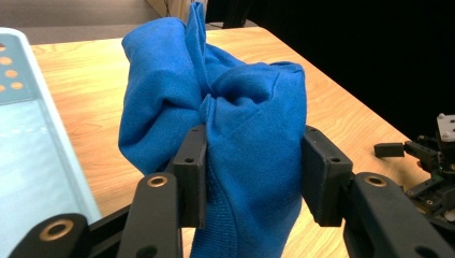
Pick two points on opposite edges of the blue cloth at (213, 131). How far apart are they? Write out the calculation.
Real size ~ 7.7 cm
Opposite edges: (120, 127), (303, 135)
Size in pixels = sqrt((303 - 120)**2 + (135 - 127)**2) = 183 px
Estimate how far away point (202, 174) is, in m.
0.07
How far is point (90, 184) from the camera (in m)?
0.23
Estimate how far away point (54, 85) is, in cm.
30.4
